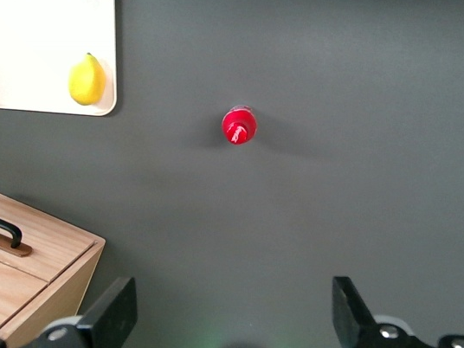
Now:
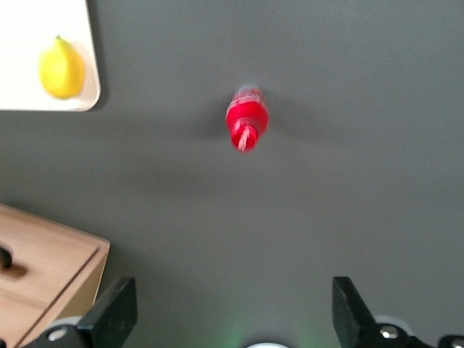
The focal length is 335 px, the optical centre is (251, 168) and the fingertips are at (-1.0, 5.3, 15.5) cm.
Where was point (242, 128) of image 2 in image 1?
[235, 127]
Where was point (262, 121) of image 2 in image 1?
[252, 126]
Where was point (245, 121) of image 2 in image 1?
[238, 123]
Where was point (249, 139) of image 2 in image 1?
[241, 134]
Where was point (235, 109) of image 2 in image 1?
[230, 115]
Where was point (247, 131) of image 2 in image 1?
[239, 128]
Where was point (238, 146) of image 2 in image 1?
[231, 140]
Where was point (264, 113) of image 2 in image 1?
[253, 121]
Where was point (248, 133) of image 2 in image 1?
[240, 129]
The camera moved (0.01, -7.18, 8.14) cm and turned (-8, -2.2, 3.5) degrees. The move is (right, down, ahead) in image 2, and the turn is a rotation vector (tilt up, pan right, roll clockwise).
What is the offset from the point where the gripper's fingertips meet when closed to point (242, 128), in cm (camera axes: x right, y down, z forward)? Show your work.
In image 1: (235, 127)
Lens distortion: small
Without the rotation = (235, 127) rotated by (8, 2.2, -3.5) degrees = (244, 79)
Parallax in y = 79 - 128 = -49 px
Pixels from centre = 79 - 168 = -89 px
Depth = (focal length * move down - pixels from centre * move ahead) / parallax = (335 * (-7.18) - (-89) * 8.14) / (-49) = (-2405.3 - (-724.46)) / (-49) = -1680.84 / (-49) = 34.3 cm
Right of the camera = (x - centre x) * depth / focal length = (242 - 251) * 34.3 / 335 = -0.9 cm
Down from the camera = (y - centre y) * depth / focal length = (128 - 168) * 34.3 / 335 = -4.1 cm
Offset = (right, down, depth) - fingertips = (-0.9, -4.1, 34.3) - (-1.0, 5.3, 15.5) = (0.1, -9.4, 18.8) cm
Is that point where the fingertips would close? no
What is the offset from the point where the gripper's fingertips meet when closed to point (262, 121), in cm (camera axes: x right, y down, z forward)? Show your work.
In image 1: (252, 126)
Lens distortion: small
Without the rotation = (252, 126) rotated by (8, 2.2, -3.5) degrees = (261, 77)
Parallax in y = 77 - 121 = -44 px
Pixels from centre = 77 - 168 = -91 px
Depth = (focal length * move down - pixels from centre * move ahead) / parallax = (335 * (-7.18) - (-91) * 8.14) / (-44) = (-2405.3 - (-740.74)) / (-44) = -1664.56 / (-44) = 37.8 cm
Right of the camera = (x - centre x) * depth / focal length = (262 - 251) * 37.8 / 335 = 1.2 cm
Down from the camera = (y - centre y) * depth / focal length = (121 - 168) * 37.8 / 335 = -5.3 cm
Offset = (right, down, depth) - fingertips = (1.2, -5.3, 37.8) - (-1.0, 5.3, 15.5) = (2.2, -10.6, 22.3) cm
Is that point where the fingertips would close? no
